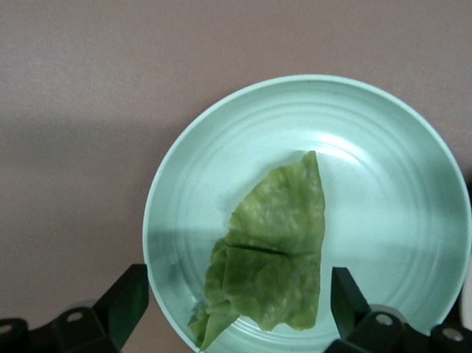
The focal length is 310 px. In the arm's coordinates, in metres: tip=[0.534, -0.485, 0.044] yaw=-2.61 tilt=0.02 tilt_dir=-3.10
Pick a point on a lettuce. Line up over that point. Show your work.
Lettuce: pixel (273, 252)
Spot straight below the gripper: (242, 260)
Gap right in the picture ≈ 0.020 m
Gap up in the picture ≈ 0.003 m
Picture right, in the arm's axes = (cos(yaw), sin(yaw)) = (cos(-2.61), sin(-2.61)) = (-0.862, -0.507)
Picture up, in the arm's axes = (-sin(yaw), cos(yaw)) = (0.507, -0.862)
Move = gap right × picture right + gap up × picture up = 0.020 × (-0.862, -0.507) + 0.003 × (0.507, -0.862) = (-0.016, -0.013) m
Target = tip + move = (0.534, -0.485) + (-0.016, -0.013) = (0.518, -0.498) m
Distance to move = √((-0.016)² + (-0.013)²) = 0.021 m
Lined up before the move (within 0.02 m)? 0.021 ≥ 0.02, so no
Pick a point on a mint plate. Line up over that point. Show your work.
Mint plate: pixel (402, 209)
Spot straight below the gripper: (242, 260)
Gap right in the picture ≈ 0.106 m
Gap up in the picture ≈ 0.026 m
Picture right, in the arm's axes = (cos(yaw), sin(yaw)) = (cos(-2.61), sin(-2.61)) = (-0.862, -0.507)
Picture up, in the arm's axes = (-sin(yaw), cos(yaw)) = (0.507, -0.862)
Move = gap right × picture right + gap up × picture up = 0.106 × (-0.862, -0.507) + 0.026 × (0.507, -0.862) = (-0.078, -0.076) m
Target = tip + move = (0.534, -0.485) + (-0.078, -0.076) = (0.456, -0.561) m
Distance to move = √((-0.078)² + (-0.076)²) = 0.109 m
Lined up before the move (within 0.02 m)? 0.109 ≥ 0.02, so no
